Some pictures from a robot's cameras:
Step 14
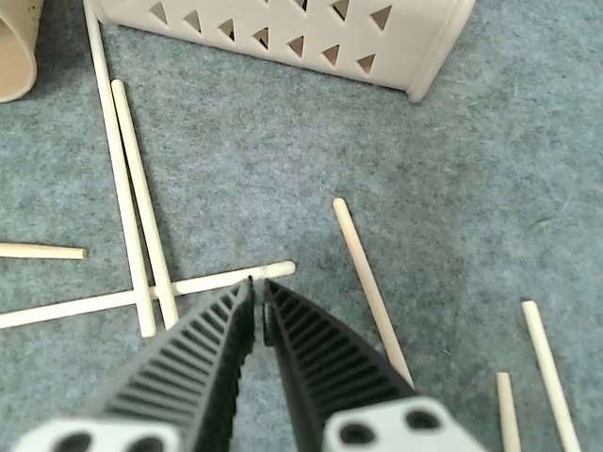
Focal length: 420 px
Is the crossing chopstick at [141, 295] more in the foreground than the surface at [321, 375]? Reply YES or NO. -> NO
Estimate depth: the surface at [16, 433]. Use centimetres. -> 16.5
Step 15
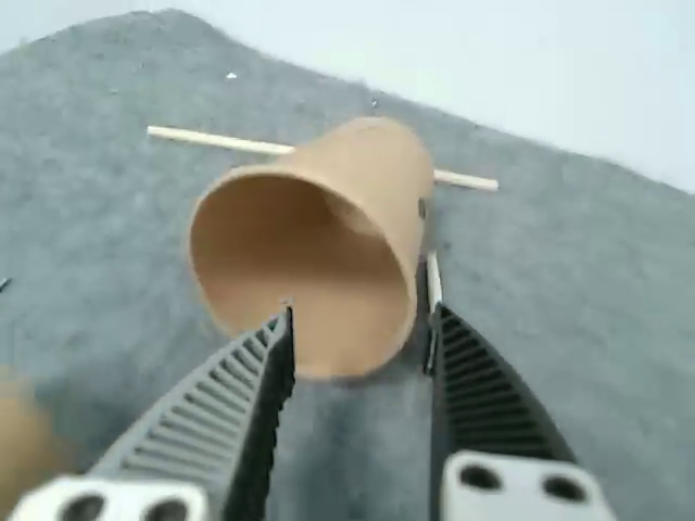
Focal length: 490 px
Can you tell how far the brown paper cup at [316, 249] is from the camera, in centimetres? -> 19.7
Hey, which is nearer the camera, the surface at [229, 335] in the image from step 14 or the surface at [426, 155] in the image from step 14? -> surface at [229, 335] in the image from step 14
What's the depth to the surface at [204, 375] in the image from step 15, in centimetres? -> 10.2
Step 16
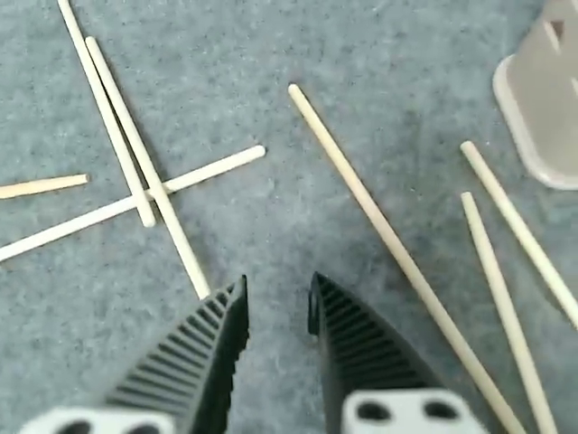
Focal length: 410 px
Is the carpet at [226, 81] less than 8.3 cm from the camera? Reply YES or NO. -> NO
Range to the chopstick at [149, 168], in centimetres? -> 19.2
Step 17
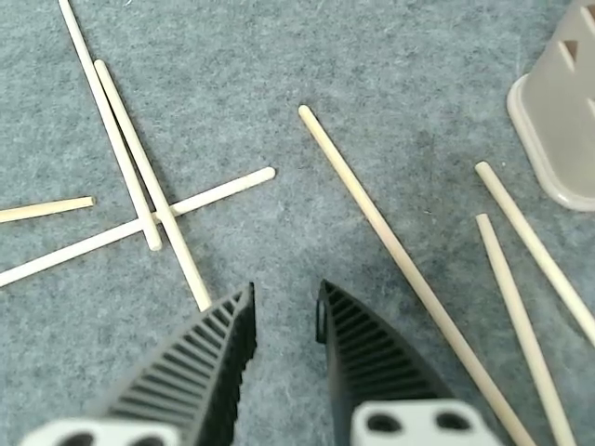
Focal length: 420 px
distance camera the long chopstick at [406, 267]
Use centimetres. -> 17.0
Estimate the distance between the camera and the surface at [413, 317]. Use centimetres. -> 16.7
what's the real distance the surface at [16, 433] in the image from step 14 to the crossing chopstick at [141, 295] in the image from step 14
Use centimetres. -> 7.1
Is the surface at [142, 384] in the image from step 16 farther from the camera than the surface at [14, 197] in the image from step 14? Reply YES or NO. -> NO
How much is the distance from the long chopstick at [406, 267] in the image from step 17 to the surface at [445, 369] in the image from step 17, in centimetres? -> 4.1
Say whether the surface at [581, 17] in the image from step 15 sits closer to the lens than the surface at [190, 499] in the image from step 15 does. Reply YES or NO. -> NO
